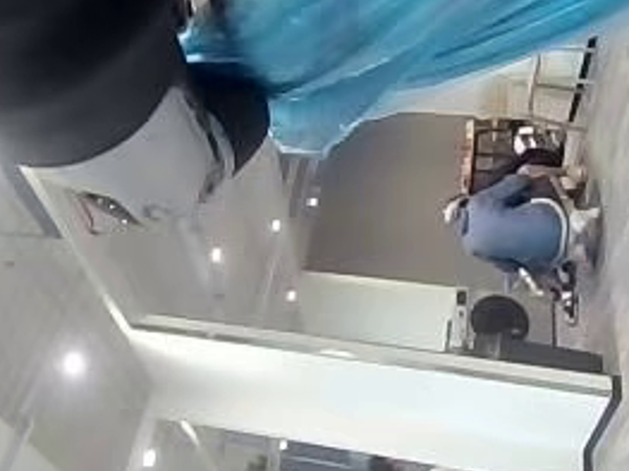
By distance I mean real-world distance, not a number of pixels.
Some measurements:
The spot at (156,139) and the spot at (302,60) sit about 2.4 cm from each other.
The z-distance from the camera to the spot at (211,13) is 9.4 cm.
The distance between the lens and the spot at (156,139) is 8.3 cm.
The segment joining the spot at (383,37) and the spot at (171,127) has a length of 2.9 cm.
